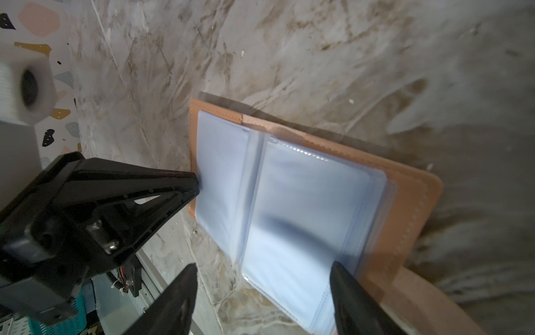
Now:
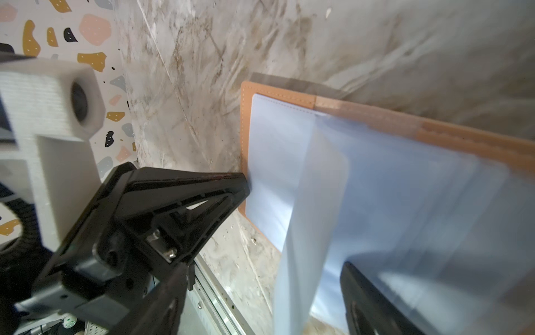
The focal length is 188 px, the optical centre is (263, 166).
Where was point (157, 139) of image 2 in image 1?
[106, 140]
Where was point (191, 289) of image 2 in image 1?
[136, 295]
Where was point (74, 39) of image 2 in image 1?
[12, 27]
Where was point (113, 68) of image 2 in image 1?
[59, 62]
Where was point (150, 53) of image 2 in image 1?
[103, 55]
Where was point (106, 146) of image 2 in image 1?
[44, 145]
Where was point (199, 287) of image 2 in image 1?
[146, 291]
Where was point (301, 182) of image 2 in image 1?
moved
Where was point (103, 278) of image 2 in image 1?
[34, 259]
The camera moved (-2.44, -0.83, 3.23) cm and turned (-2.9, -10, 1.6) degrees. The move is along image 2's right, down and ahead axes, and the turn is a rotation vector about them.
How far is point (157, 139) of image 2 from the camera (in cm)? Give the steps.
In image 1: (106, 140)
Lens distortion: small
With the camera's turn undone = (106, 140) rotated by (2.9, 10, -1.6) degrees = (154, 137)
Shift in x = 154 − 157 = -3 px, too small to triangulate
Estimated depth ≈ 33.2 cm
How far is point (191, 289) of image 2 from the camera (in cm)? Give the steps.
In image 1: (136, 295)
Lens distortion: small, but non-square pixels can throw off triangulation
Estimated depth ≈ 32.7 cm
